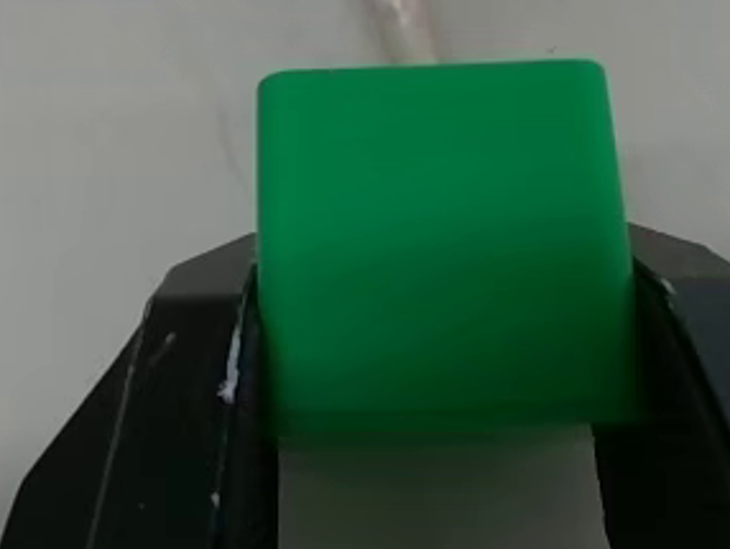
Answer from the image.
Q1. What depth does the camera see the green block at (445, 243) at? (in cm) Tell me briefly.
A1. Roughly 7.5 centimetres.

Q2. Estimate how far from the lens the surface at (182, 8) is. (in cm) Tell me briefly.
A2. Around 10.7 centimetres.

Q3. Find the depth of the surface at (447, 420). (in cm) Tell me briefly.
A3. It's about 7.3 centimetres away.

